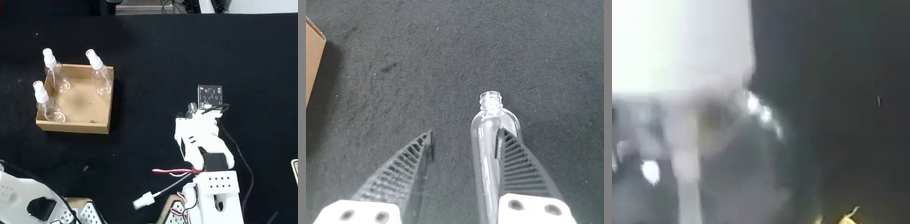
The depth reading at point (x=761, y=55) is 28.5 cm.
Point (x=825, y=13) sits 30.6 cm from the camera.
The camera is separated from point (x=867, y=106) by 23.9 cm.
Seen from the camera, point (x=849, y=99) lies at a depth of 24.5 cm.
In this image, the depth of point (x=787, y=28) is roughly 30.1 cm.
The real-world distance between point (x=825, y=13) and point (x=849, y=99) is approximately 7.8 cm.
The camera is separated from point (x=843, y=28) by 29.1 cm.
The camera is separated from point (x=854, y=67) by 26.3 cm.
